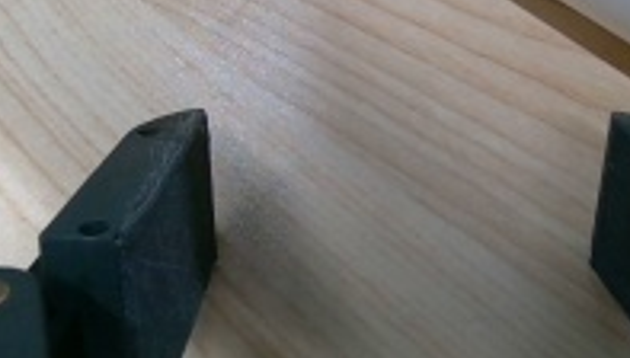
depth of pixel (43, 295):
6.7cm
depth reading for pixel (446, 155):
11.4cm
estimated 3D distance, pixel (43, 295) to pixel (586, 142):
8.6cm
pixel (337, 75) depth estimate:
12.1cm
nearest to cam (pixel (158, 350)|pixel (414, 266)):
Pixel (158, 350)
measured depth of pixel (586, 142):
11.4cm
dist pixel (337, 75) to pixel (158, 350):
6.2cm
